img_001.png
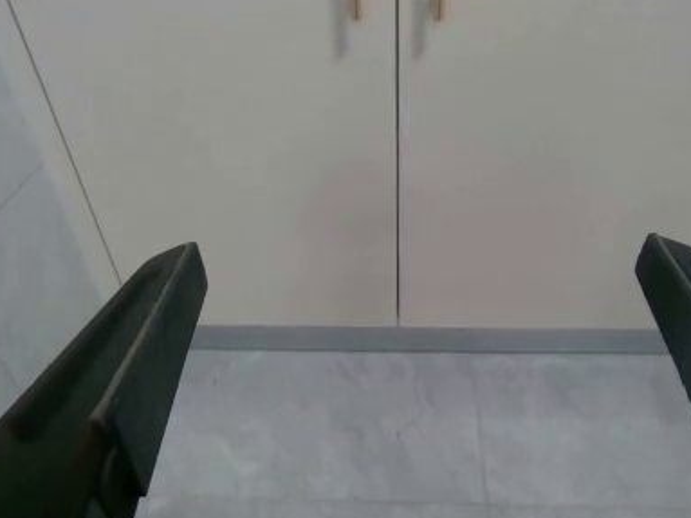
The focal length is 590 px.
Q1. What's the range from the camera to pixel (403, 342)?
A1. 1.02 metres

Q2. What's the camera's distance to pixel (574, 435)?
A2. 0.87 metres

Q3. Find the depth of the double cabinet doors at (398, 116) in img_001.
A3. 0.70 metres

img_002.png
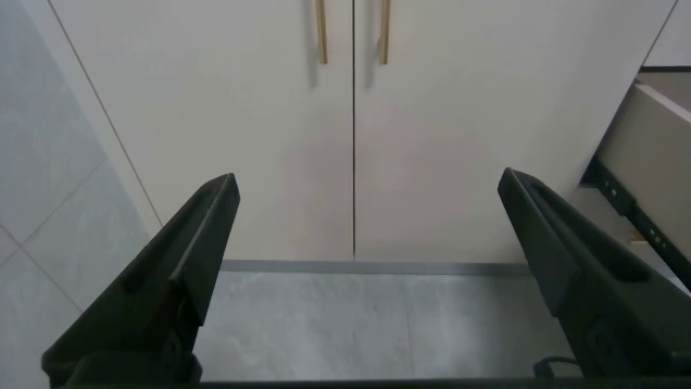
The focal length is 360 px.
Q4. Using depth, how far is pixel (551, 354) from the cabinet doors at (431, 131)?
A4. 0.57 metres

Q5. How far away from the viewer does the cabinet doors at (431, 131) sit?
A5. 0.59 metres

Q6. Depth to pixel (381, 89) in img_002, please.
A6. 0.54 metres

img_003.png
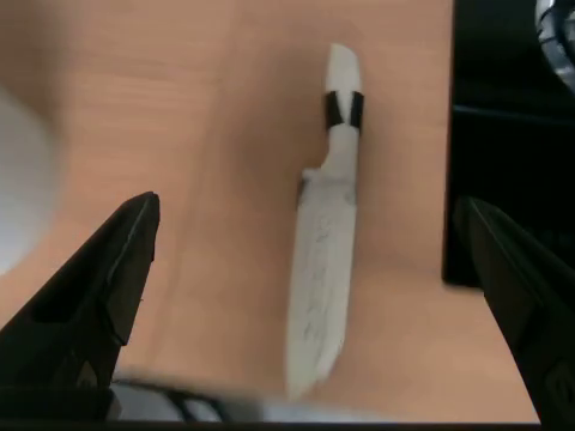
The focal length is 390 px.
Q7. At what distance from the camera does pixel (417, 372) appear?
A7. 0.27 metres

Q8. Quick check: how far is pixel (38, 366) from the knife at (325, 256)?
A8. 0.23 metres

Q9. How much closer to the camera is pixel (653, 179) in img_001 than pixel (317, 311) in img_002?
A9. 0.14 metres

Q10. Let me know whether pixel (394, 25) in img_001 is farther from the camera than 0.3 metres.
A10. yes

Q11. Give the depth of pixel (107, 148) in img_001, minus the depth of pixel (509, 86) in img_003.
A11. 0.41 metres

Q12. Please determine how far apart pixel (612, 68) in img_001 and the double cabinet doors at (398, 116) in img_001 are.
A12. 0.24 metres

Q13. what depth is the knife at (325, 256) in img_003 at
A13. 0.28 metres

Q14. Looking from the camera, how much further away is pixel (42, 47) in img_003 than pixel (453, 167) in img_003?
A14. 0.05 metres

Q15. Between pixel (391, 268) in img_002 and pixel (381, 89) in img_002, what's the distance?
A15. 0.53 metres

